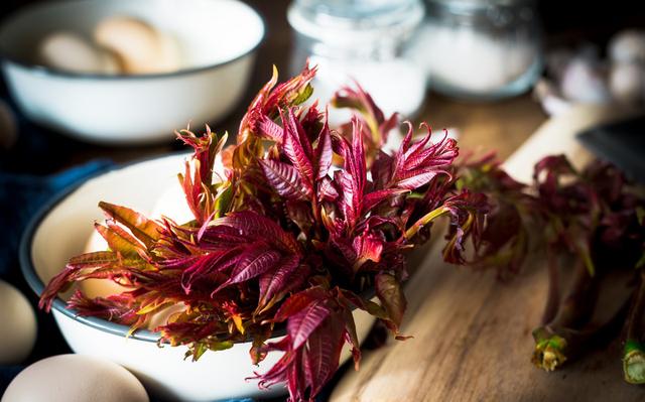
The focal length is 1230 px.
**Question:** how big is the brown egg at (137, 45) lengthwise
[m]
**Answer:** approximately 0.06 meters

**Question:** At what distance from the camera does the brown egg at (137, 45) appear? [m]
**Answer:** approximately 0.75 meters

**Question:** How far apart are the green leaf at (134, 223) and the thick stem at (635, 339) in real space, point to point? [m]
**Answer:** approximately 0.23 meters

